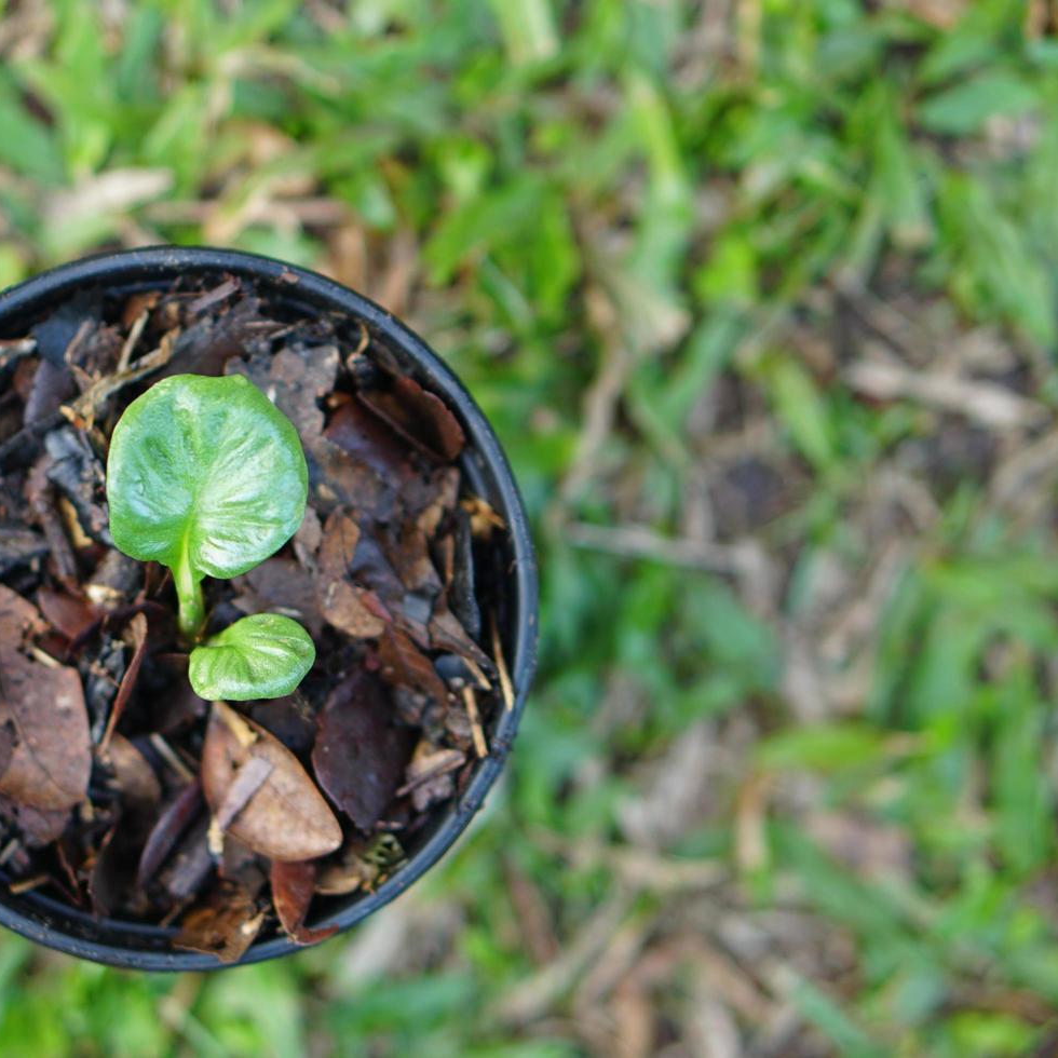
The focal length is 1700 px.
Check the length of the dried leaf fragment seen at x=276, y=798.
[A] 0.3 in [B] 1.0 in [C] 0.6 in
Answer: B
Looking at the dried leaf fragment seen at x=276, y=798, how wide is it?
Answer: 0.6 in
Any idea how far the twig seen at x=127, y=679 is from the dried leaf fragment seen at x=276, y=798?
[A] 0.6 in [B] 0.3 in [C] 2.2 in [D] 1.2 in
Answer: D
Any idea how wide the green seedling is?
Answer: 1.1 in
